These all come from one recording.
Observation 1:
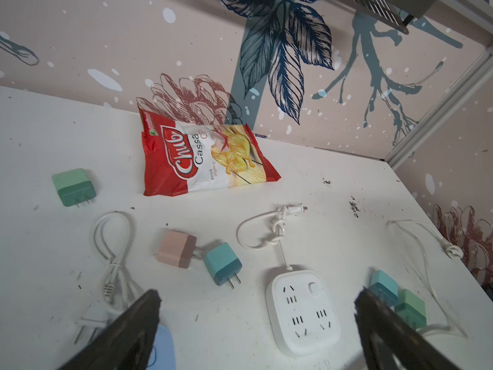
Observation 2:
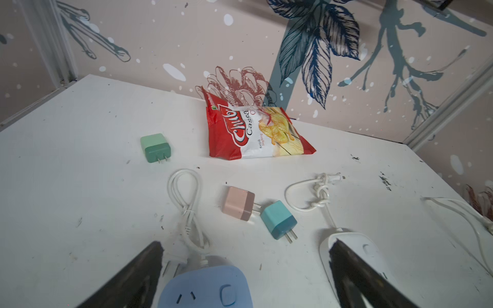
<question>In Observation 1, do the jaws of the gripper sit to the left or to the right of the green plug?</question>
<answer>right</answer>
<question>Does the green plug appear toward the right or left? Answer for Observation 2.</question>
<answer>left</answer>
